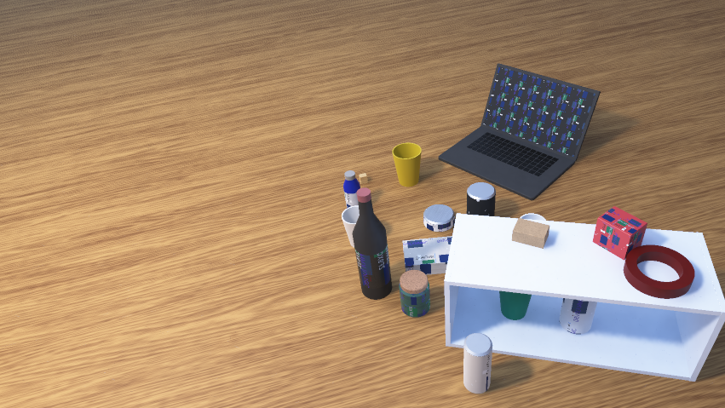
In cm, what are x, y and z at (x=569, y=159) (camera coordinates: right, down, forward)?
(63.0, -13.5, 160.7)

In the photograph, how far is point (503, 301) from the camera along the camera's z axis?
1.154m

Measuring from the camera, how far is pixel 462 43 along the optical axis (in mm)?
2388

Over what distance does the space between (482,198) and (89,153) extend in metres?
1.476

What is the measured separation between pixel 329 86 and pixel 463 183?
0.859 m

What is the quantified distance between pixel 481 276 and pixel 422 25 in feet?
6.139

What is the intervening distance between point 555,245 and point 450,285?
0.758ft

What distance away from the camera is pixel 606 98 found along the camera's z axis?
1882 millimetres

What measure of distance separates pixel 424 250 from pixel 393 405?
1.326ft

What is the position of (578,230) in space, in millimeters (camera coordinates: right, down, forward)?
(446, 55, 1094)

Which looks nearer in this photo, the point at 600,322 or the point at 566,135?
the point at 600,322

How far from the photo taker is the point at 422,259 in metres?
1.314

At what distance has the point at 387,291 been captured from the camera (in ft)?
4.195

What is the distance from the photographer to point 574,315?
1.093 m

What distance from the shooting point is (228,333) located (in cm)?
125.3

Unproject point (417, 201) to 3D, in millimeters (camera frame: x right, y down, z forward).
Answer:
(160, -7, 1553)

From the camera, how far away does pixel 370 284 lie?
124.9cm

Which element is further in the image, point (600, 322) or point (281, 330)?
point (281, 330)

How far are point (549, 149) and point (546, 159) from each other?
0.172 ft

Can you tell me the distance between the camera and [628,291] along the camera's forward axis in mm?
959
